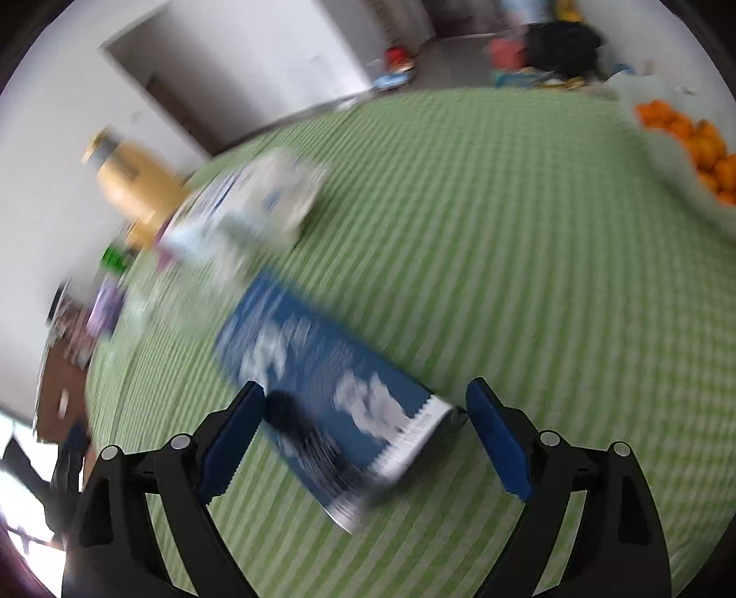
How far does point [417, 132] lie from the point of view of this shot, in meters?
approximately 0.250 m

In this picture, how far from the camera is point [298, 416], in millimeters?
approximately 102 mm

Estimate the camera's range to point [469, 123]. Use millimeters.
approximately 225 mm

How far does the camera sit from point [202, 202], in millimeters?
approximately 247 mm

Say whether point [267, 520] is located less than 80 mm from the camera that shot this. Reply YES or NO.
NO

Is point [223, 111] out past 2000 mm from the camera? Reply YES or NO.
YES

